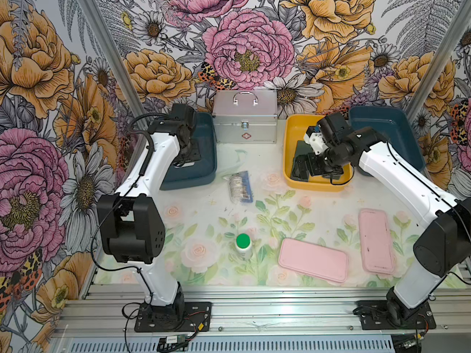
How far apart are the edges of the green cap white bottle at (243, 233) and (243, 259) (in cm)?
8.4
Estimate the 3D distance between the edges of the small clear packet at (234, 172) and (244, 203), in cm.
12.2
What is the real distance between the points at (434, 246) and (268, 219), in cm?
56.0
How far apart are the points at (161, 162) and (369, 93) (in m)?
0.93
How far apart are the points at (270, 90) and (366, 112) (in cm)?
43.3
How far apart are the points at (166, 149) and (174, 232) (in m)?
0.43
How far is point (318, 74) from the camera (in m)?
1.10
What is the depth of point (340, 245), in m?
0.89
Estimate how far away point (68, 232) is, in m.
0.79
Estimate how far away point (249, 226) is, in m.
0.93
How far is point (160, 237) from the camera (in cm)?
52.2
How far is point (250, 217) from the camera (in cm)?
94.6
